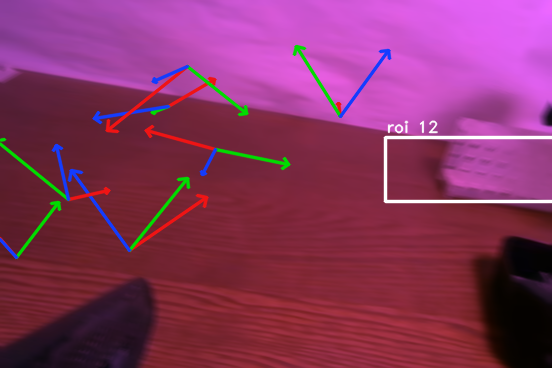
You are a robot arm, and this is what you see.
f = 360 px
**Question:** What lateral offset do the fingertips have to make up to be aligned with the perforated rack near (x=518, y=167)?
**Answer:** That's 22.2 centimetres right.

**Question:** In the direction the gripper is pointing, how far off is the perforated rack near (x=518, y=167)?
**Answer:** About 35.7 centimetres.

